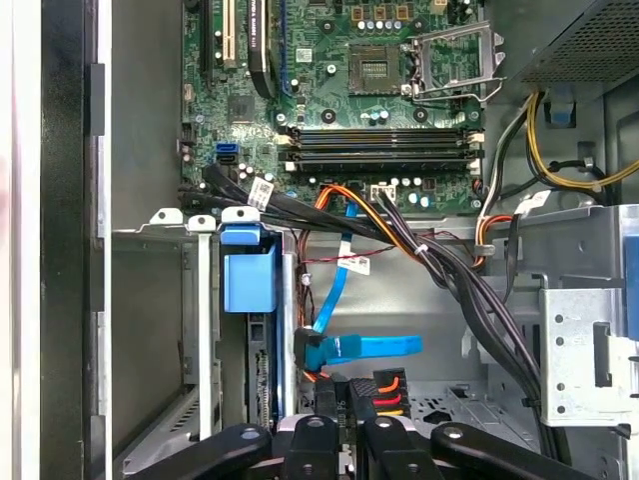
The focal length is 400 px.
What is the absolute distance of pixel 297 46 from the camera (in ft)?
1.079

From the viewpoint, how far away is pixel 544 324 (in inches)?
6.98

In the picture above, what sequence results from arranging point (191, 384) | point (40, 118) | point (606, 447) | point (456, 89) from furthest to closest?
point (191, 384) > point (456, 89) > point (606, 447) > point (40, 118)

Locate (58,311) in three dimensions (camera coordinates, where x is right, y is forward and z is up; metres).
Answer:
(-0.109, 0.165, -0.028)

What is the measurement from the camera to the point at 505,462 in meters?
0.096

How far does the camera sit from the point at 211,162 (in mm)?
322

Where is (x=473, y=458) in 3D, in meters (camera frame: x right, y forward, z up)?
(0.040, 0.100, -0.054)

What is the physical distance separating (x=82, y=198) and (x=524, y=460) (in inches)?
7.13

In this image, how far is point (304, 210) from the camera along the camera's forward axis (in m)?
0.258

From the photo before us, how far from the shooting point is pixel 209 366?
0.604 ft

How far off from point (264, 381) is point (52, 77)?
163mm

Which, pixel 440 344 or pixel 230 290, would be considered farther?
pixel 440 344

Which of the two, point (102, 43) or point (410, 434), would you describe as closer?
point (410, 434)

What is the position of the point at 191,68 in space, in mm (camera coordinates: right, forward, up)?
(-105, 328, 146)

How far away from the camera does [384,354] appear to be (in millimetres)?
207

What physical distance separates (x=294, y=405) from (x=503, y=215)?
8.21 inches

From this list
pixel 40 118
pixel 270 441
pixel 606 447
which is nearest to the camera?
pixel 270 441

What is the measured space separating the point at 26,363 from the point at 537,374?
0.399m

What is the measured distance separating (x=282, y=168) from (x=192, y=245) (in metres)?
0.101

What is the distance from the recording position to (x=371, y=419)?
0.118 metres

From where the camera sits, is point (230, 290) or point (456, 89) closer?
point (230, 290)

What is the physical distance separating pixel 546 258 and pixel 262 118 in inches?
9.16

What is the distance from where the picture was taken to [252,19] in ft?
0.849
